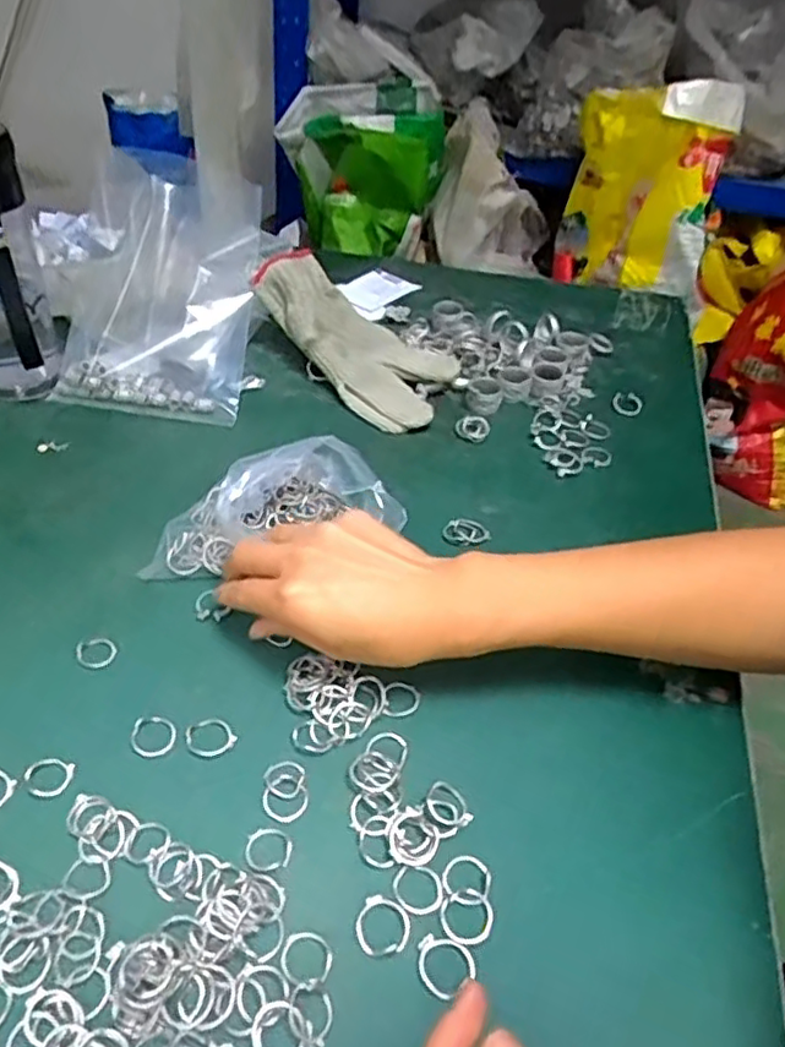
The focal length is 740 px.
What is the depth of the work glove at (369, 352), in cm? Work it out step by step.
Opposite edges: (254, 279), (433, 410)
Actual size: about 18.0 cm
Size in pixels = sqrt((433 - 254)^2 + (410 - 279)^2) = 222 px
Depth = focal length * actual size / size in pixels = 740 * 18.0 / 222 = 60.0 cm
